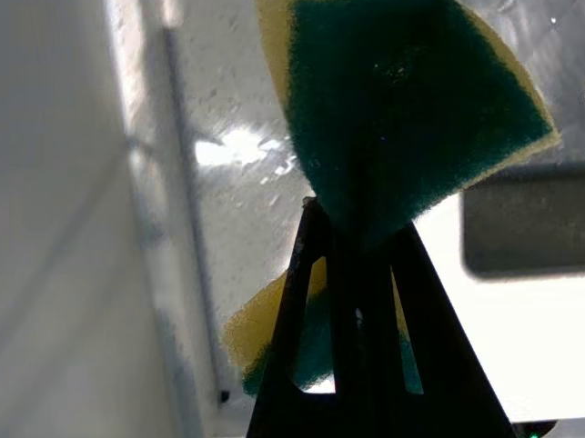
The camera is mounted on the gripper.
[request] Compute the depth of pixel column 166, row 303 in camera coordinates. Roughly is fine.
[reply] 32 cm.
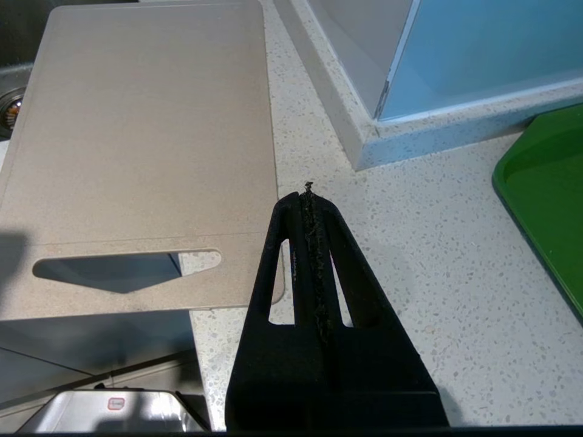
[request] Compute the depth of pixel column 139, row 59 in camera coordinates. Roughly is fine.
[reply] 39 cm.
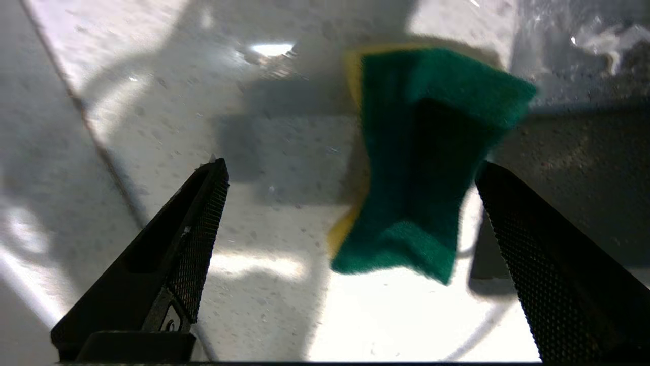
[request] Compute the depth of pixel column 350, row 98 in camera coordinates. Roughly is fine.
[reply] 13 cm.
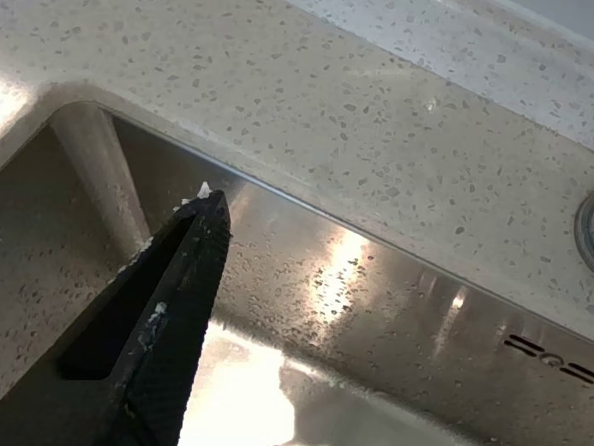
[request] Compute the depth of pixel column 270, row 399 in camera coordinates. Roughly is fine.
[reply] 42 cm.
